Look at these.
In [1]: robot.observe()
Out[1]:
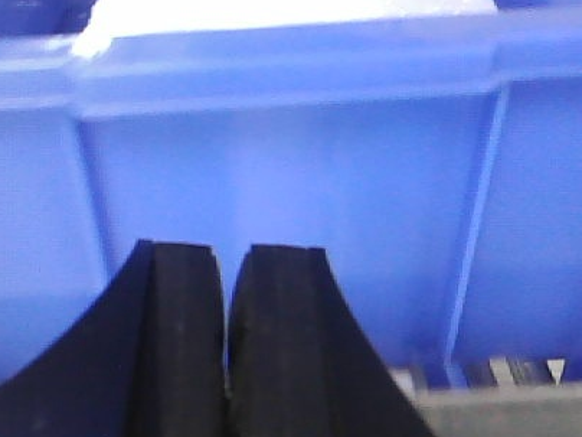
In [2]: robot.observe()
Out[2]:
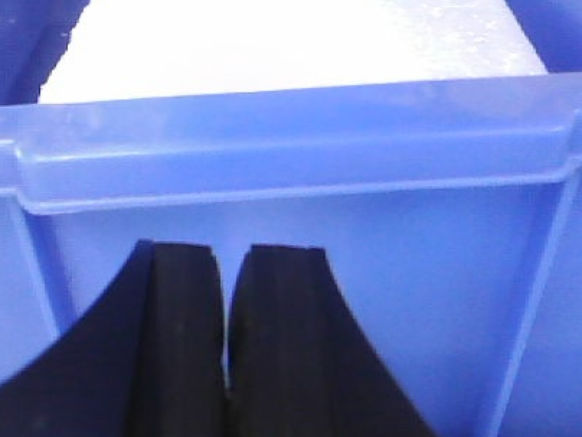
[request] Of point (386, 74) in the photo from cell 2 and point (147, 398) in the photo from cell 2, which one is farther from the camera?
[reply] point (386, 74) in the photo from cell 2
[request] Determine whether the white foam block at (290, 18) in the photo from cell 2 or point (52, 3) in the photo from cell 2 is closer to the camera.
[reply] white foam block at (290, 18) in the photo from cell 2
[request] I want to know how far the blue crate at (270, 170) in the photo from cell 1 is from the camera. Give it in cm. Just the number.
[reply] 24.5
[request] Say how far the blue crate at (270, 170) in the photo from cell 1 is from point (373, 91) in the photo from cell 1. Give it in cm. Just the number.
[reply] 5.2
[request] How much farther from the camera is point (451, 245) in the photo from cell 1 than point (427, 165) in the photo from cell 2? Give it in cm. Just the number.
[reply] 11.8
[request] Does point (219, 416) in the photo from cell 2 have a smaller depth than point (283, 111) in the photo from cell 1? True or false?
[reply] true
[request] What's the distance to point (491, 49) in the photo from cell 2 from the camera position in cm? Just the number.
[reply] 36.7
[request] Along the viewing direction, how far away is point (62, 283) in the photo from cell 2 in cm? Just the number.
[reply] 19.5
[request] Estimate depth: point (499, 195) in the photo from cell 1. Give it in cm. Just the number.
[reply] 26.5
